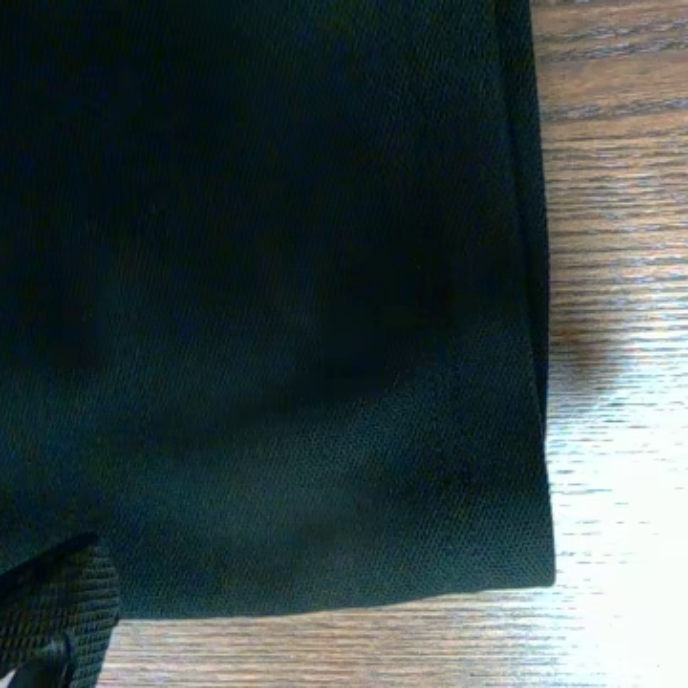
Operator: What lateral and vertical jog brings the TCP onto the line toward the black garment located at (x=174, y=218)?
A: right: 4.5 centimeters, then down: 4.3 centimeters
B: right: 4.5 centimeters, then up: 4.3 centimeters
C: left: 4.5 centimeters, then up: 4.3 centimeters
D: left: 4.5 centimeters, then down: 4.3 centimeters
Robot: C: left: 4.5 centimeters, then up: 4.3 centimeters
Operator: Is the black garment located at (x=174, y=218) beyond where the jaws end up after a 9 centimeters advance along their pointing direction?
A: Yes
B: No
Robot: B: No
